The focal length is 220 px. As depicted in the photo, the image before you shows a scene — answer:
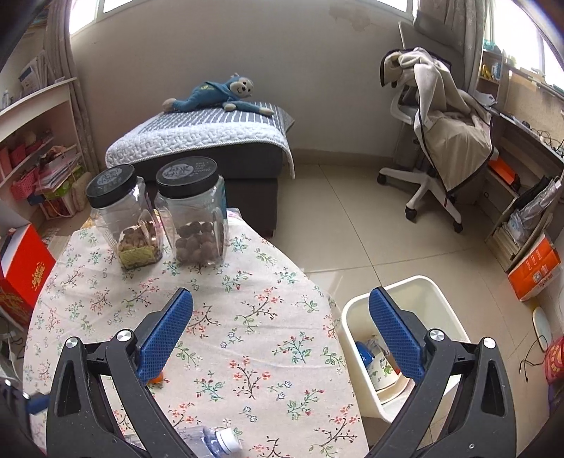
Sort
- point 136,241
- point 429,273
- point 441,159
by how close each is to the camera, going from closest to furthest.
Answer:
1. point 136,241
2. point 441,159
3. point 429,273

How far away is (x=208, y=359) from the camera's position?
23.7 centimetres

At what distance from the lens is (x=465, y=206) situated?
42.98 inches

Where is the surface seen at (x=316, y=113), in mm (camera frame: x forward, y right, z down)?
(1037, 183, -628)

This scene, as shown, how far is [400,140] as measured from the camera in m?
1.152

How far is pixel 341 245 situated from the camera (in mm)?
773

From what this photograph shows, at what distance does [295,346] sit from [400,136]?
1357mm

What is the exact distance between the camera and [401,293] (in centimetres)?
35.0

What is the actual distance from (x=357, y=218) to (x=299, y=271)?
61.1 centimetres

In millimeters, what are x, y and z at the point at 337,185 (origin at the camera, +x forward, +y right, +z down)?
(1080, 283, -234)

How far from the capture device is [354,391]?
0.228m

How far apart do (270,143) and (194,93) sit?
0.469 metres

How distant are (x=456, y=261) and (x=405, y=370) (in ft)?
3.246

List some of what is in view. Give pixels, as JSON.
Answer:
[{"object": "orange scrap", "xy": [157, 379]}]

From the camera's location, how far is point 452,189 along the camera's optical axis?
0.655m

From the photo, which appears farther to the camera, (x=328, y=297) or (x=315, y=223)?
(x=315, y=223)

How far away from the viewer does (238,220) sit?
0.443 meters

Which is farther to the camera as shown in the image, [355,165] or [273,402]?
[355,165]
